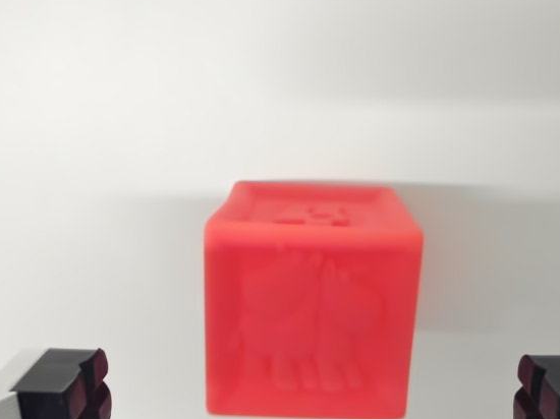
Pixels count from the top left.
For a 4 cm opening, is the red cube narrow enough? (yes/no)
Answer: no
